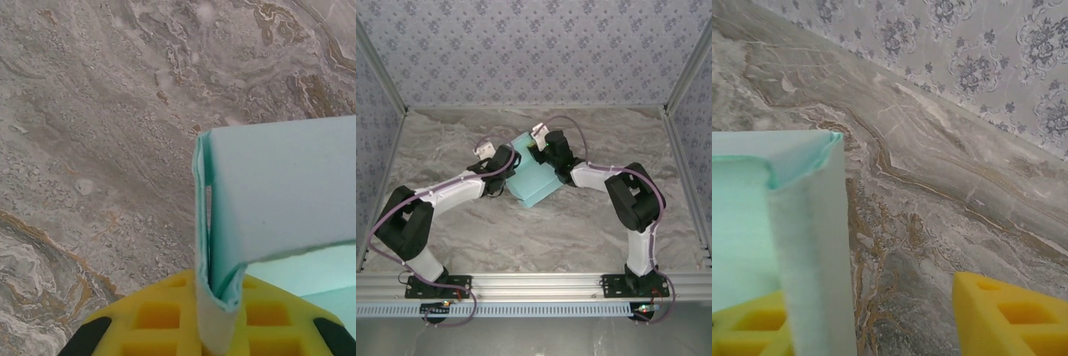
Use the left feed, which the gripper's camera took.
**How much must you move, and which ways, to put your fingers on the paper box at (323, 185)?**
1.1 in right, 1.5 in up and 0.1 in back from the fingertips.

